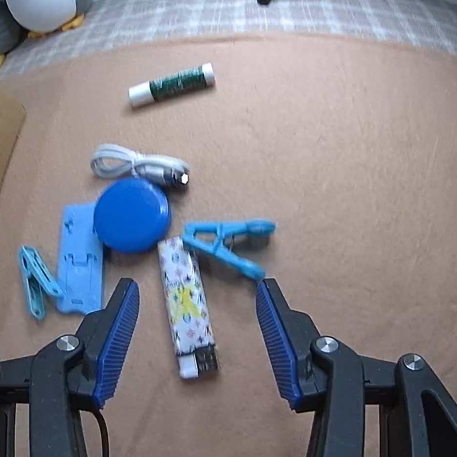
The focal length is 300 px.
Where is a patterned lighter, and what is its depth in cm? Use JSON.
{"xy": [182, 286], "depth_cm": 16.7}
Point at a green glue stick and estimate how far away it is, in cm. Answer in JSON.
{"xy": [188, 80], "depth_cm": 22.4}
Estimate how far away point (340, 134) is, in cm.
19.2
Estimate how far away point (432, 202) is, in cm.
15.8
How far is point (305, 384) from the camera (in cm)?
6.4
